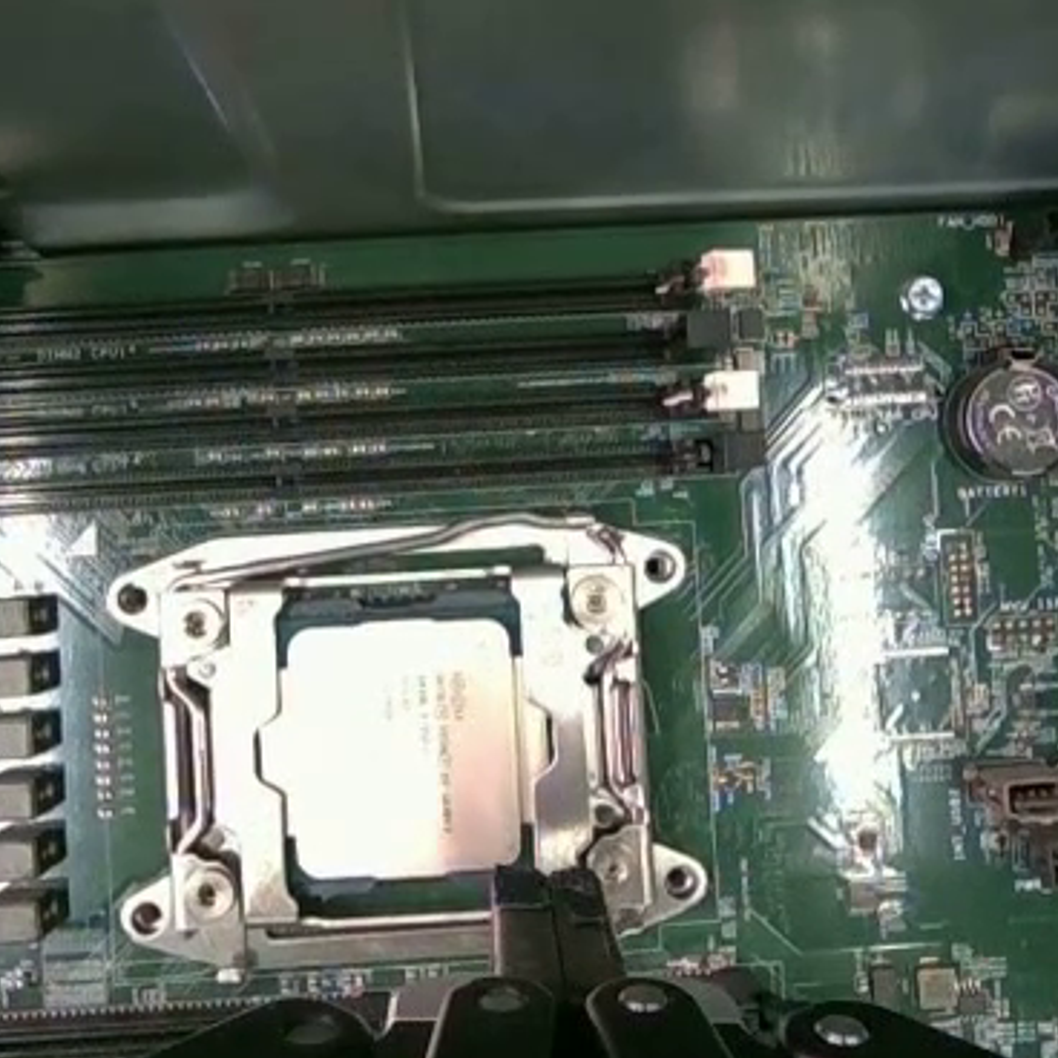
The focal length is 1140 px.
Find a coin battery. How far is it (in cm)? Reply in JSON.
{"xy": [1013, 415], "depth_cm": 20.3}
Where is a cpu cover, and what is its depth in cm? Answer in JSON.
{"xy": [231, 769], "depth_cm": 19.6}
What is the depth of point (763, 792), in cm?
20.3
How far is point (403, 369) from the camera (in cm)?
20.5
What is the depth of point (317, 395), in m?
0.205
